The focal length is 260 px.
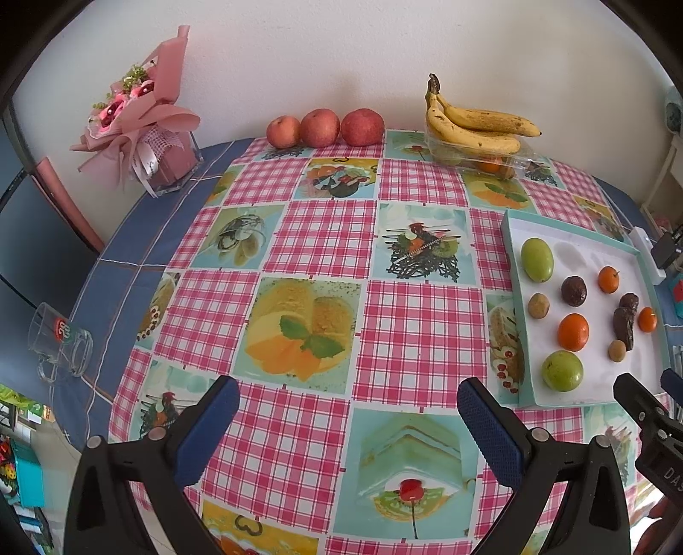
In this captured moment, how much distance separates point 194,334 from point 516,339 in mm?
349

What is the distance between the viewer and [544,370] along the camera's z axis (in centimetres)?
18.3

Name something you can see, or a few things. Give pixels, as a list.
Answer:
- clear plastic box (518, 159)
- glass mug (59, 341)
- paper-wrapped bouquet (141, 111)

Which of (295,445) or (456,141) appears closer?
(295,445)

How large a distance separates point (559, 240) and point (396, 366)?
0.962 feet

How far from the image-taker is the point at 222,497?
0.168 m

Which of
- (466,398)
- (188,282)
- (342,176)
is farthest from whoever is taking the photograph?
(342,176)

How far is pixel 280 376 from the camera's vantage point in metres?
0.232

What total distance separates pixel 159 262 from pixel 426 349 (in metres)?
0.394

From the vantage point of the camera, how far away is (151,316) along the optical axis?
0.928 feet

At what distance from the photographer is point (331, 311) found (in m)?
0.261

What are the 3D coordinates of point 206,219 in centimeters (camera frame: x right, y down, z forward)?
(-22.2, -12.9, 36.2)

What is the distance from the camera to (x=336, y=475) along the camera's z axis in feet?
0.593

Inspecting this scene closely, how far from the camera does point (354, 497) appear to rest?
16.9cm

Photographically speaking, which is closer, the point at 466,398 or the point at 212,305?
the point at 466,398

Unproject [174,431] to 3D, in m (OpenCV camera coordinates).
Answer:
(-0.054, 0.042, 0.063)

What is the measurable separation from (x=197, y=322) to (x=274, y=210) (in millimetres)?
185

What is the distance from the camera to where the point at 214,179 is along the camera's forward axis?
42.7cm
